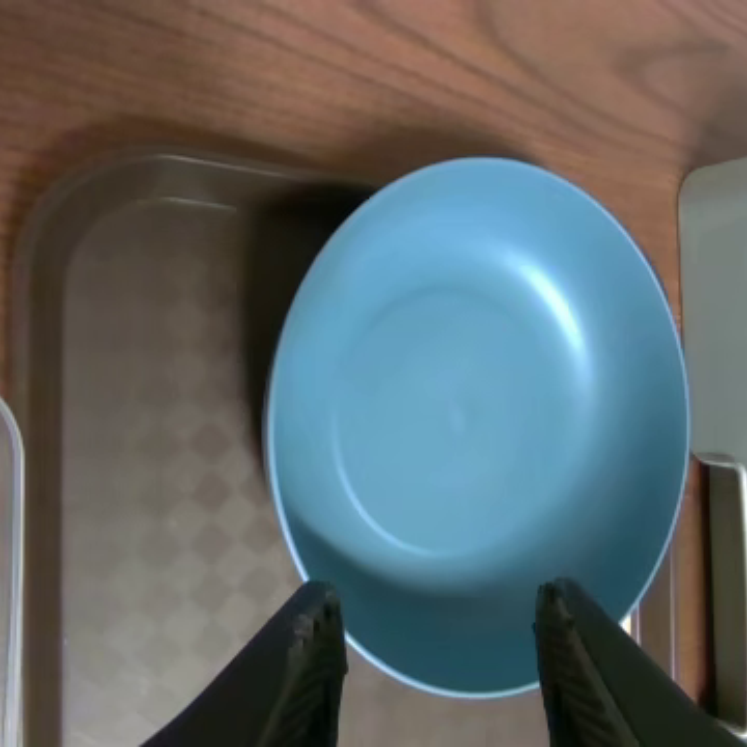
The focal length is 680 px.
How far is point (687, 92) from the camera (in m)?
0.406
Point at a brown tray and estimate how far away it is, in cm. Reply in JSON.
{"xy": [146, 416], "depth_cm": 22.7}
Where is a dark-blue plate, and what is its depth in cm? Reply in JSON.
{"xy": [478, 416], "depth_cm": 30.3}
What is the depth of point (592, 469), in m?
0.323
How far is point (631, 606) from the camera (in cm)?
28.3
